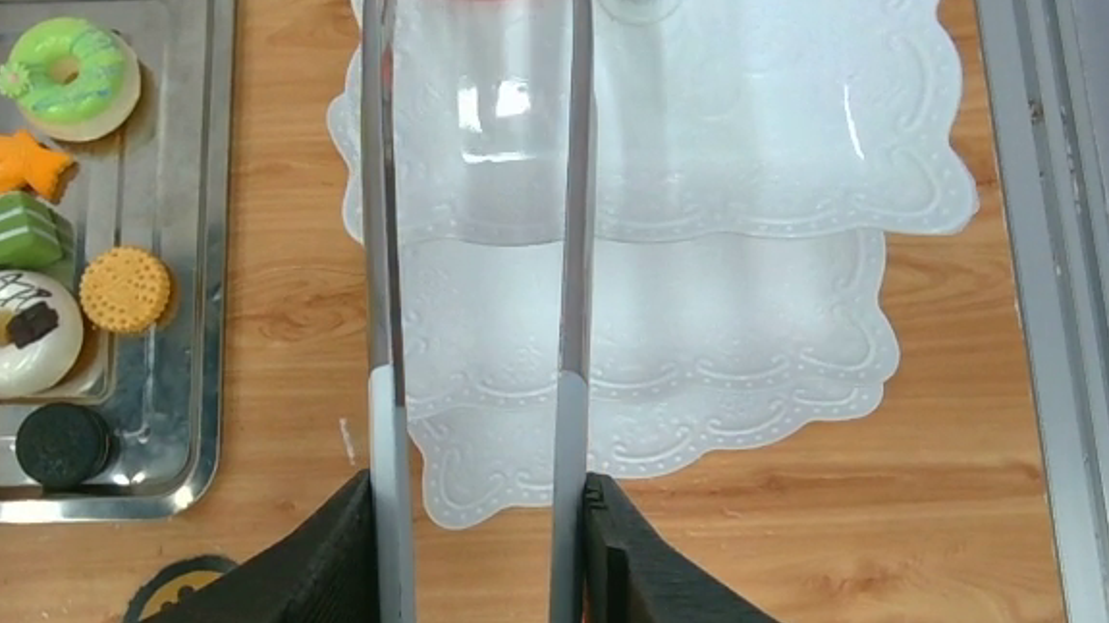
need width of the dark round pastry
4.8cm
